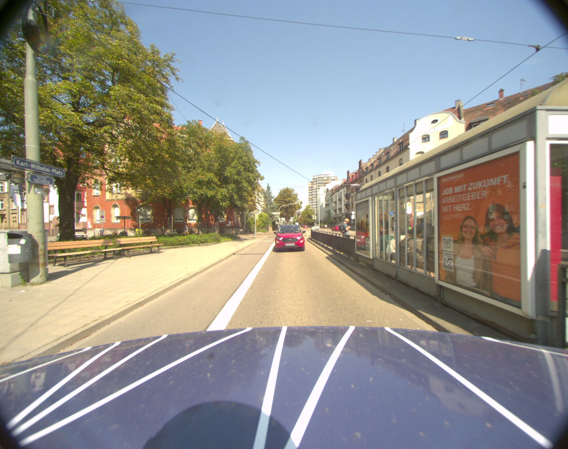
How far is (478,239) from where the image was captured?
260cm

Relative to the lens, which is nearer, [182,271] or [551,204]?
[551,204]

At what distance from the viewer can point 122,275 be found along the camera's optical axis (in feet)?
21.5

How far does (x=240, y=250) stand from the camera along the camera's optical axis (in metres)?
13.4

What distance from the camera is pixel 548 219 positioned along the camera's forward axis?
1.99m

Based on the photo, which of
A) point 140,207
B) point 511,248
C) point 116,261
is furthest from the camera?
point 140,207

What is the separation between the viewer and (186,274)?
6.76 meters

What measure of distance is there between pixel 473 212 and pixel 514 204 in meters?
0.48

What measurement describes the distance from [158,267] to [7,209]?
60975 millimetres

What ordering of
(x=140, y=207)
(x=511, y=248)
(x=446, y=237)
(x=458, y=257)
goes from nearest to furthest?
(x=511, y=248) < (x=458, y=257) < (x=446, y=237) < (x=140, y=207)

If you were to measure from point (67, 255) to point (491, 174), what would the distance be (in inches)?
485

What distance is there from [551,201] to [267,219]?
137 ft

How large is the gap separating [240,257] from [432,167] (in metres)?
9.24

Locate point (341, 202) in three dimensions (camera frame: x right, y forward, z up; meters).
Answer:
(22.44, 79.12, 9.47)

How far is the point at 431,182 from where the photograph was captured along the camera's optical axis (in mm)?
3458

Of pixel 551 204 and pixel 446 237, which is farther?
pixel 446 237

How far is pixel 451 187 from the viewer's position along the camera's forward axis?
3.04 metres

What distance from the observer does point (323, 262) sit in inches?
349

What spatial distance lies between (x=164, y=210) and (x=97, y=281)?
90.9 ft

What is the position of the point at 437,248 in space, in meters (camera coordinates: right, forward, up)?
(2.51, 3.28, -0.36)

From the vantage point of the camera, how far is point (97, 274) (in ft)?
21.4

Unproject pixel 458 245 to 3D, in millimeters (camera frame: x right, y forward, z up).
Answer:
(2523, 2907, -271)

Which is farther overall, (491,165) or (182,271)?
(182,271)
